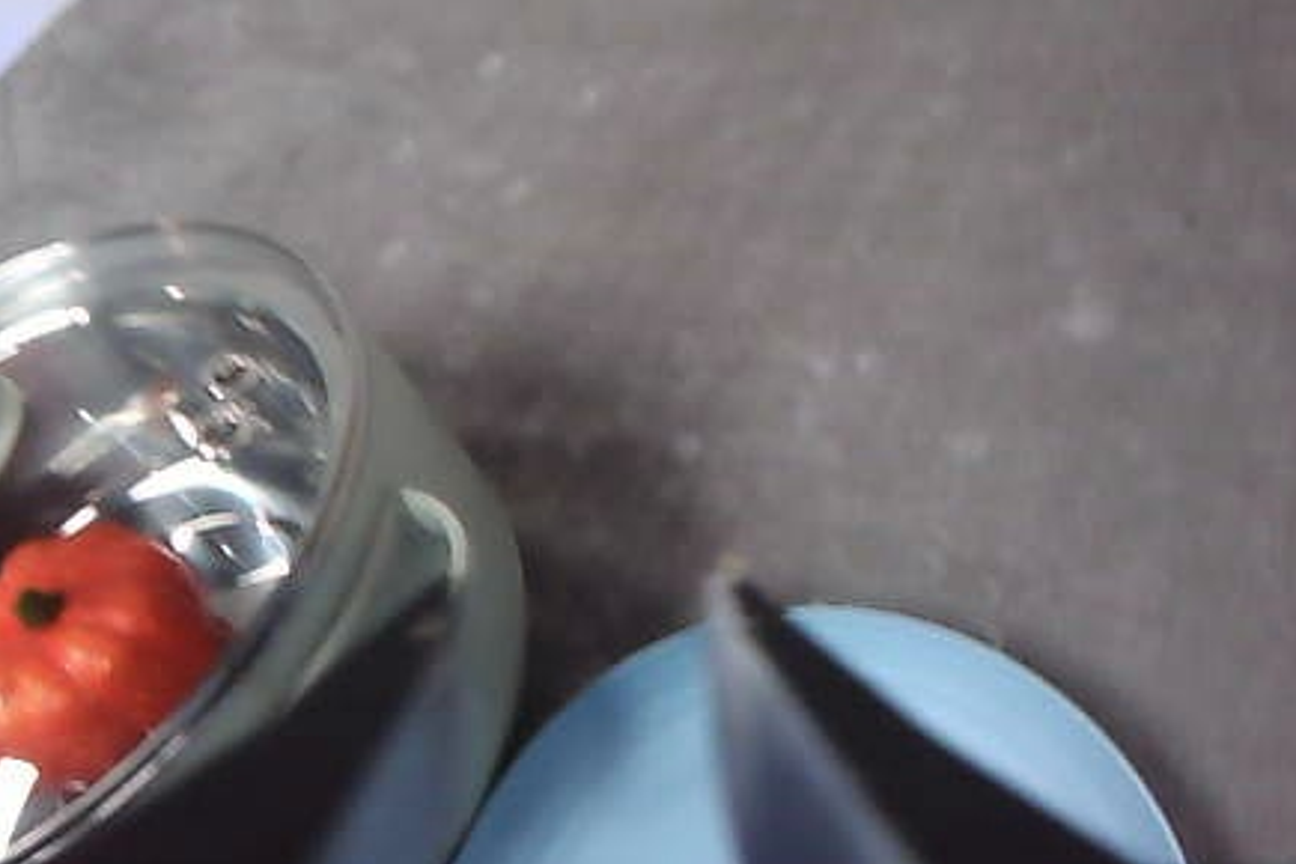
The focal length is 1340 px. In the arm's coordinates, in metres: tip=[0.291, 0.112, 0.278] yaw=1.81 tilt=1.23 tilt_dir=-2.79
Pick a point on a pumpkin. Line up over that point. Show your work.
Pumpkin: at (75, 650)
Going straight down, the gripper lands: below the picture
Gap right in the picture ≈ -0.203 m
Gap up in the picture ≈ 0.150 m
Picture right, in the arm's axes = (cos(yaw), sin(yaw)) = (cos(1.81), sin(1.81)) = (-0.237, 0.972)
Picture up, in the arm's axes = (-sin(yaw), cos(yaw)) = (-0.972, -0.237)
Move = gap right × picture right + gap up × picture up = -0.203 × (-0.237, 0.972) + 0.150 × (-0.972, -0.237) = (-0.098, -0.233) m
Target = tip + move = (0.291, 0.112) + (-0.098, -0.233) = (0.193, -0.121) m
Distance to move = √((-0.098)² + (-0.233)²) = 0.253 m
Lined up already (within 0.02 m)? 0.253 ≥ 0.02, so no
